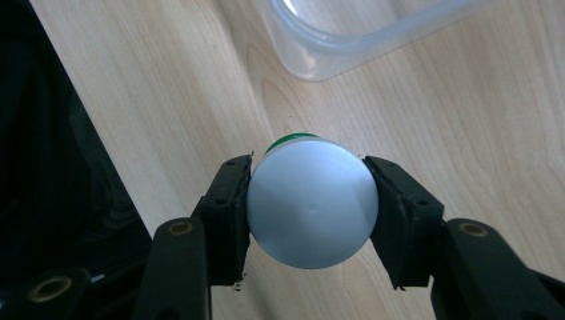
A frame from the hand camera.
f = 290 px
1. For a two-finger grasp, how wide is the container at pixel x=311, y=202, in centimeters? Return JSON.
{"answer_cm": 3.8}
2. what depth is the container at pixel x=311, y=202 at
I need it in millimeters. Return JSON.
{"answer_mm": 84}
